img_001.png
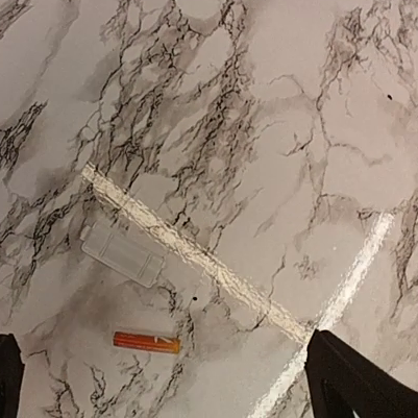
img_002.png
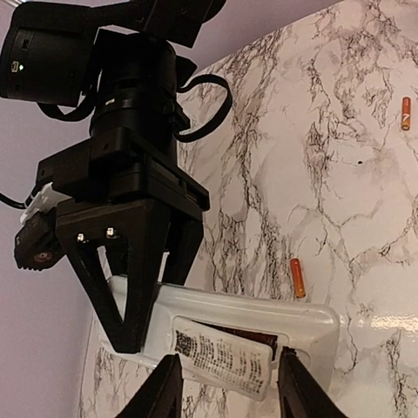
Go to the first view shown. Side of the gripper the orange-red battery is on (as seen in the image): left
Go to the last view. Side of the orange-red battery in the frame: right.
